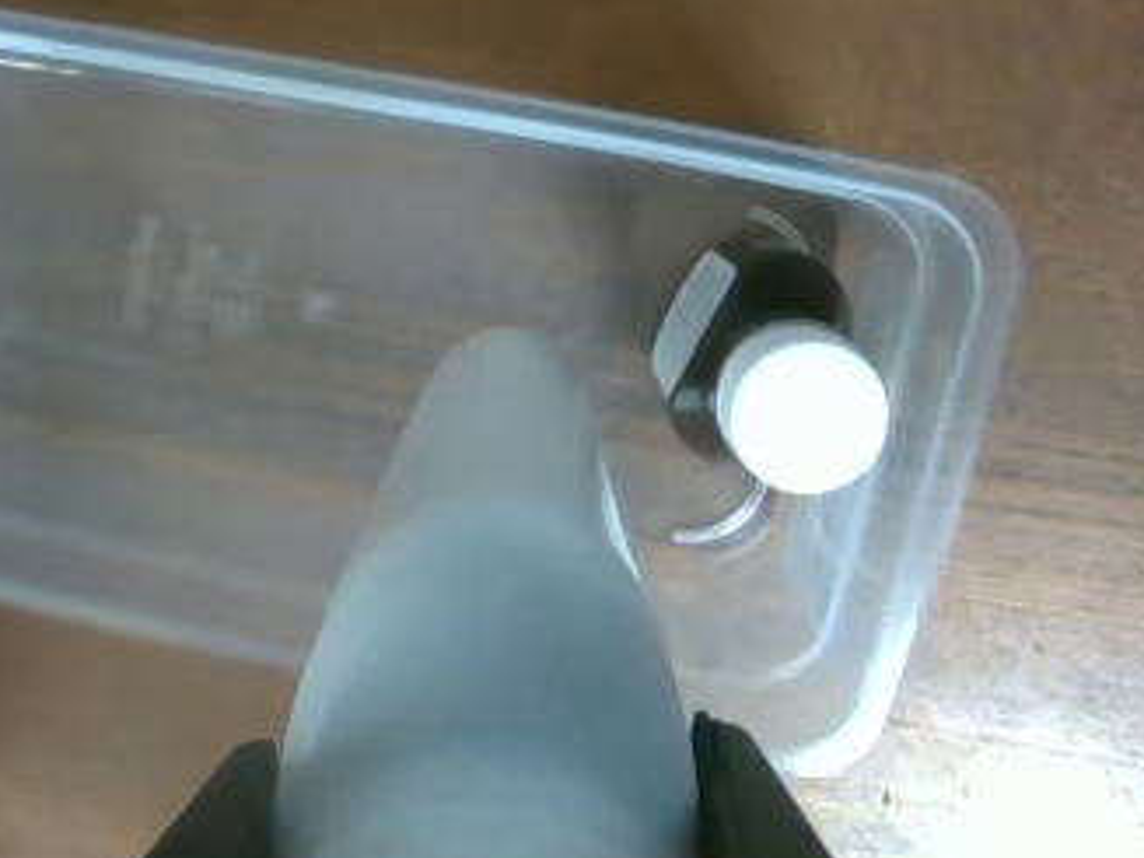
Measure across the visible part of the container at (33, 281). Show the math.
Real span ≈ 19.1 cm
Opposite edges: (194, 644), (313, 64)
Span in the image = √((313 - 194)² + (644 - 64)²) = 592 px
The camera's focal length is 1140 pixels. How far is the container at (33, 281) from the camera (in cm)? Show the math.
Distance from the camera = focal length × real span / span in the image = 1140 × 19.1 / 592 = 36.8 cm
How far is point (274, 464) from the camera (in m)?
0.361
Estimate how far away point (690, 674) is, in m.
0.355
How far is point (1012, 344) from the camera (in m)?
0.318
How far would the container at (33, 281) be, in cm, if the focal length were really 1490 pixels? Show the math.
Distance from the camera = focal length × real span / span in the image = 1490 × 19.1 / 592 = 48.1 cm
